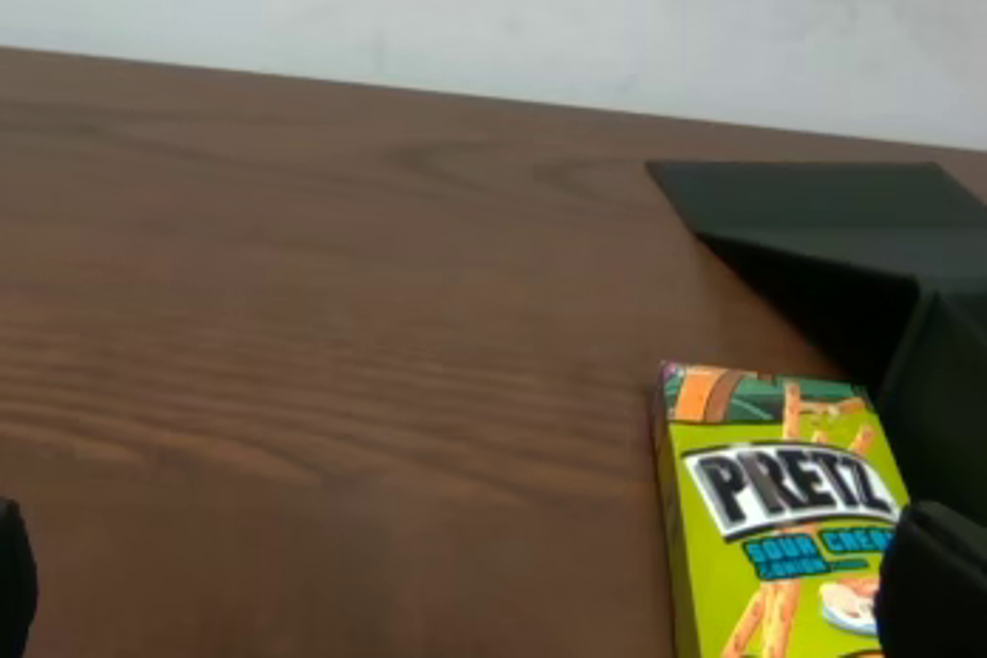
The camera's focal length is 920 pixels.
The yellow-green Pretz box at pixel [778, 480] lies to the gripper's right.
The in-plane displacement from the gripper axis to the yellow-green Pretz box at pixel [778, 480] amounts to 10.5 cm to the right and 13.0 cm down.
